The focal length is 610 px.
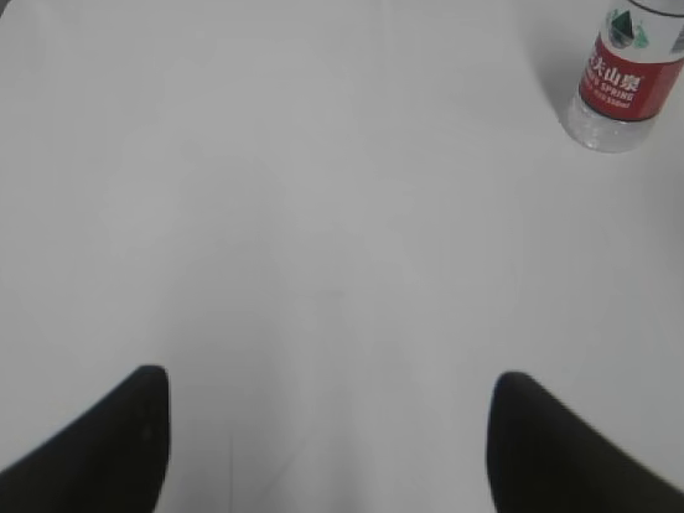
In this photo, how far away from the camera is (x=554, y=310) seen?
388mm

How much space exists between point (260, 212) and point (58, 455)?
0.36 meters

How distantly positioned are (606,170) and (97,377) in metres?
0.38

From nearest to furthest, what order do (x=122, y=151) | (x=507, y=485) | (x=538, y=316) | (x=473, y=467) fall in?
(x=507, y=485)
(x=473, y=467)
(x=538, y=316)
(x=122, y=151)

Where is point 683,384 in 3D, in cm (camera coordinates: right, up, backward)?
(19.3, -7.2, -35.6)

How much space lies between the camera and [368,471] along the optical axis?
0.33m

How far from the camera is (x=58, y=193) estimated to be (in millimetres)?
455

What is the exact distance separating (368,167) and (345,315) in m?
0.14

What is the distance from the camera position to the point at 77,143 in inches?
19.29

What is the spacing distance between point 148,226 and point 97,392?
0.13 meters

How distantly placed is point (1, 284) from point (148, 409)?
35.8 centimetres

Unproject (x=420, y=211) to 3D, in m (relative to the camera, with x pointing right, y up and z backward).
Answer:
(0.057, 0.033, -0.439)

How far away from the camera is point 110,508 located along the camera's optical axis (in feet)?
0.30

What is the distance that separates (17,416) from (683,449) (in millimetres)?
365

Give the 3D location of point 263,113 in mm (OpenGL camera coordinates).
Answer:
(-66, 121, -509)

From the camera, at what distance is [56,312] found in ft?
1.28

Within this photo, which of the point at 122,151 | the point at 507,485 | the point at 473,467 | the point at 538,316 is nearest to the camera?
the point at 507,485

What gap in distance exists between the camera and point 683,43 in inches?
15.88

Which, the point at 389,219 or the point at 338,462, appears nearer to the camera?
the point at 338,462

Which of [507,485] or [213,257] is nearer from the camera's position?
[507,485]

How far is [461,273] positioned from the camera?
406mm

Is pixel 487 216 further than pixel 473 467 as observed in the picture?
Yes

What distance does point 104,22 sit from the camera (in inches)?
23.56
